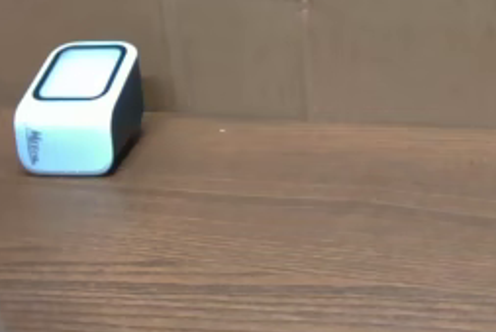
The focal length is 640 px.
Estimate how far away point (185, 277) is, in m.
0.43
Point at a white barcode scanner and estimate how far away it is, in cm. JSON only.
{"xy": [81, 109], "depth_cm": 54.9}
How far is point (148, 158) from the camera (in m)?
0.60
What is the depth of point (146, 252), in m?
0.45
